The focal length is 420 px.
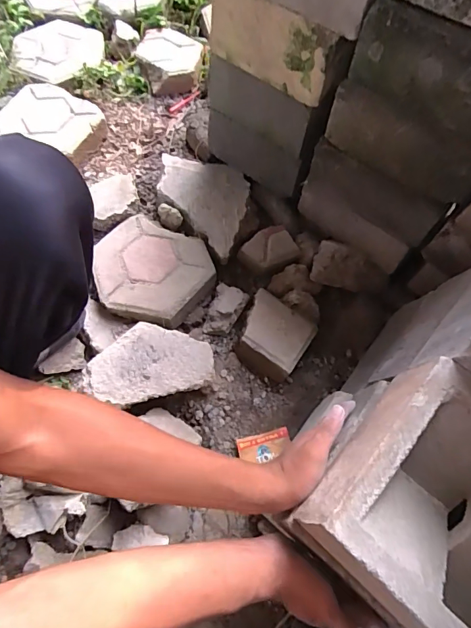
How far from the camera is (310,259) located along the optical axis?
2.504 ft

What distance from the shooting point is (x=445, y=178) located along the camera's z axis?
20.92 inches

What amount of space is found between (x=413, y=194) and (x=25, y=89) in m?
0.780

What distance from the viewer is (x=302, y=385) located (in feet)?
2.299

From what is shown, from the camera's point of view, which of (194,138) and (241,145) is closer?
(241,145)

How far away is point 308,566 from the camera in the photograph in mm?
455

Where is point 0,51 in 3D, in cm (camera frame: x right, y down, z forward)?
(-51.8, -58.1, 85.1)

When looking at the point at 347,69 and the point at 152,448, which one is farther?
the point at 347,69

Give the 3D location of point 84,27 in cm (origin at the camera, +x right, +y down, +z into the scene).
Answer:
(-35.8, -68.0, 92.5)

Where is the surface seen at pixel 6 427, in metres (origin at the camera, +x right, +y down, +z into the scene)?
(-0.174, 0.085, 0.307)

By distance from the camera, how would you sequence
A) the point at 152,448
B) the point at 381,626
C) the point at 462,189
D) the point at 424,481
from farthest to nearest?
the point at 462,189 → the point at 381,626 → the point at 424,481 → the point at 152,448

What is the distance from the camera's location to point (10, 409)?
0.309 metres

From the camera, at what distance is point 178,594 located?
14.84 inches

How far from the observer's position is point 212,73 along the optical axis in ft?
2.139

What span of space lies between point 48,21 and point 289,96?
0.713 m

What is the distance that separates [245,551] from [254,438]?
0.228m

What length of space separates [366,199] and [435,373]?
1.068 ft

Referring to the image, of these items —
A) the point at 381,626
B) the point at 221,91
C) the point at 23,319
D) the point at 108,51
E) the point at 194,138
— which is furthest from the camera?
the point at 108,51

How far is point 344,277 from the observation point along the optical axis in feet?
2.474

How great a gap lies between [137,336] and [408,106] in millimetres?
469

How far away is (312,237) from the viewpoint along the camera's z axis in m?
0.788

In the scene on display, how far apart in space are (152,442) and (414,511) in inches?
9.84
